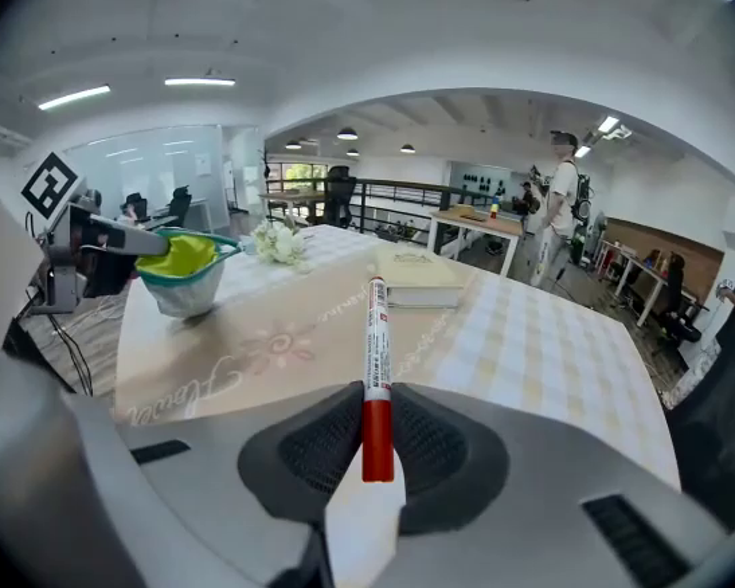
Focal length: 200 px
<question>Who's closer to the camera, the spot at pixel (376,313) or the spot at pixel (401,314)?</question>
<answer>The spot at pixel (376,313)</answer>
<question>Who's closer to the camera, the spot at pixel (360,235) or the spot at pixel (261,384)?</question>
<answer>The spot at pixel (261,384)</answer>
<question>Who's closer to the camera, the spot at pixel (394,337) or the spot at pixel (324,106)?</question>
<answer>The spot at pixel (394,337)</answer>
